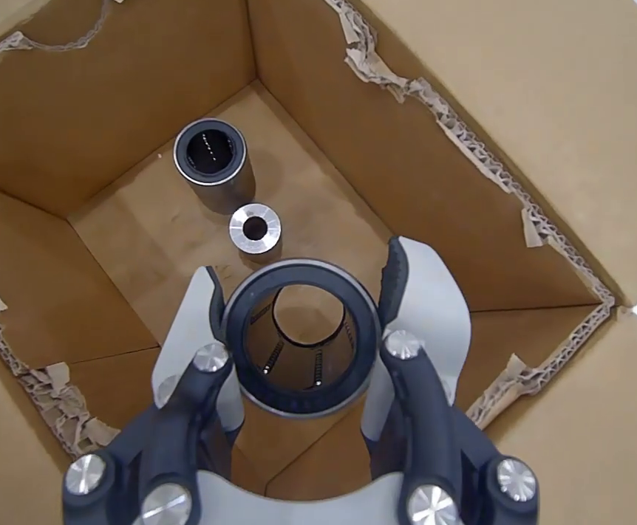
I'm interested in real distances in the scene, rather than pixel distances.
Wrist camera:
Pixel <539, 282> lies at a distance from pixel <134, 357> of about 26 cm.
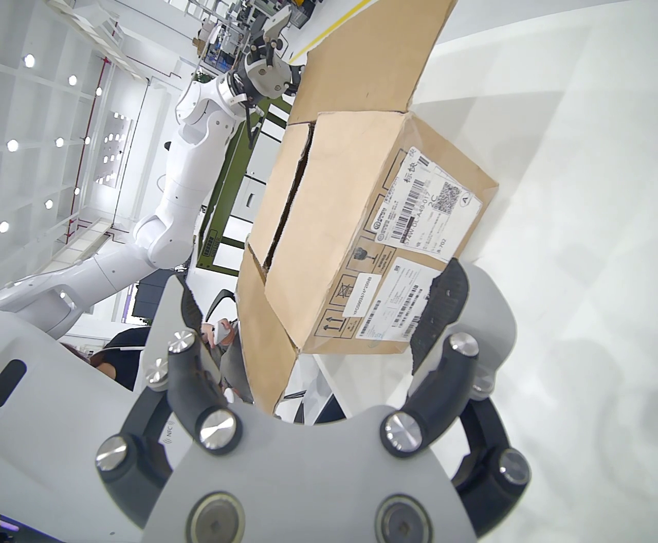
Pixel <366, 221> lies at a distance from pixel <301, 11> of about 473 cm.
